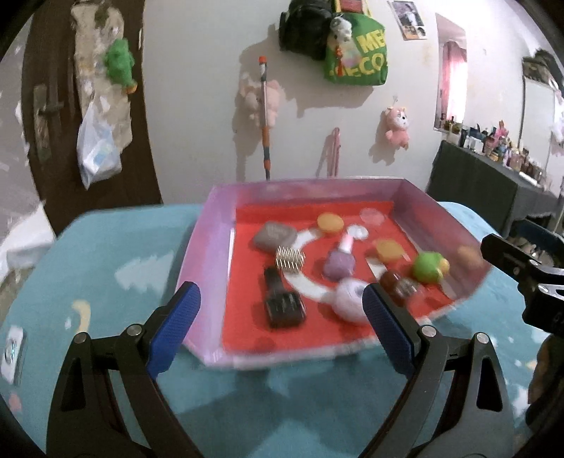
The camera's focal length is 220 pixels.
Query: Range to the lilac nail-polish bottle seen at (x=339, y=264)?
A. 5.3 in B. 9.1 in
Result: B.
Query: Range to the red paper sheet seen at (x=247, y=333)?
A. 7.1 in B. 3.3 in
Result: A.
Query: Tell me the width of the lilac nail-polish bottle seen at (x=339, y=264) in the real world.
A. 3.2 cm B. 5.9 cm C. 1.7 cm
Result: A.
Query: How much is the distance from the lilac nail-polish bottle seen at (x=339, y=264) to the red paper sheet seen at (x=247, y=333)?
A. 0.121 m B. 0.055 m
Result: A.
